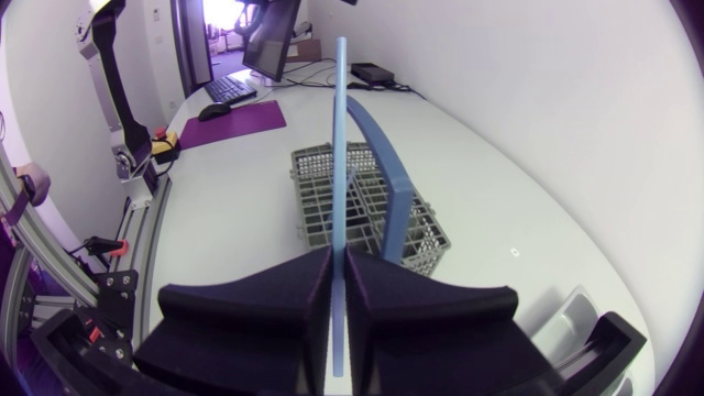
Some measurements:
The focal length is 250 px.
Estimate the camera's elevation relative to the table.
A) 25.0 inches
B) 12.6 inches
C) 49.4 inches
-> B
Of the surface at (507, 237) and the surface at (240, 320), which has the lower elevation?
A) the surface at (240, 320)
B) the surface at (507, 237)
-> B
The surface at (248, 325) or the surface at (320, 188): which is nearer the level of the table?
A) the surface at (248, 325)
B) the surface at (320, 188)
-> B
